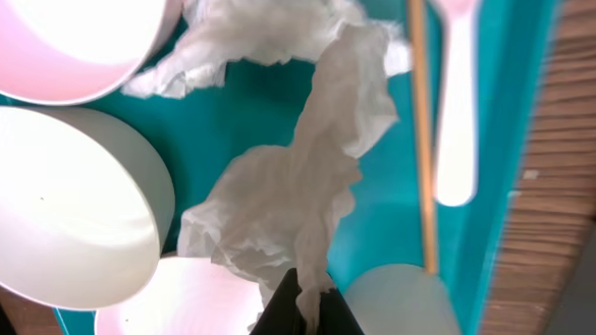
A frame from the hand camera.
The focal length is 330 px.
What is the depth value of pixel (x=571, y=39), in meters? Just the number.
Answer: 0.159
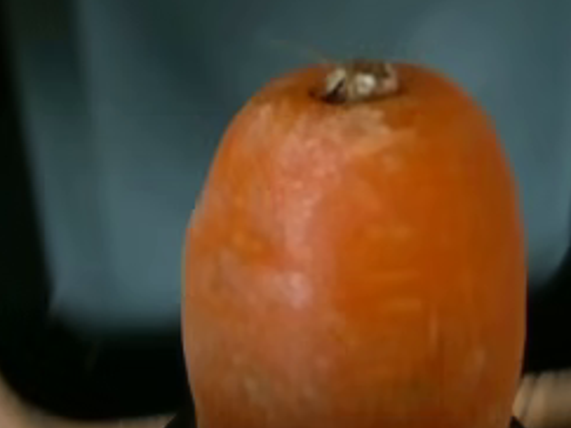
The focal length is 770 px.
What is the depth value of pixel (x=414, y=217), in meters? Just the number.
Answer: 0.071
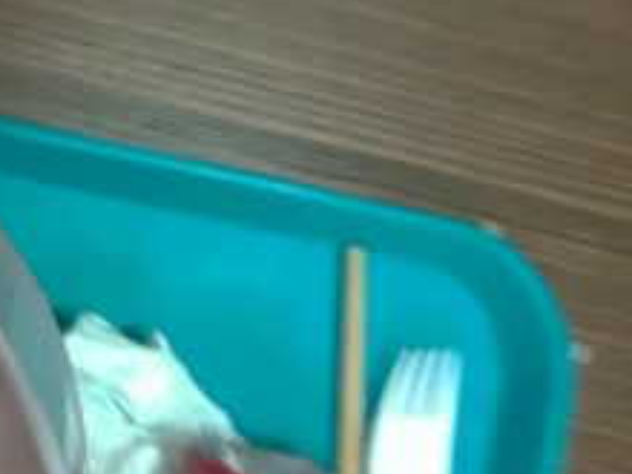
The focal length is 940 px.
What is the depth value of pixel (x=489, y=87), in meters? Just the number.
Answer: 0.323
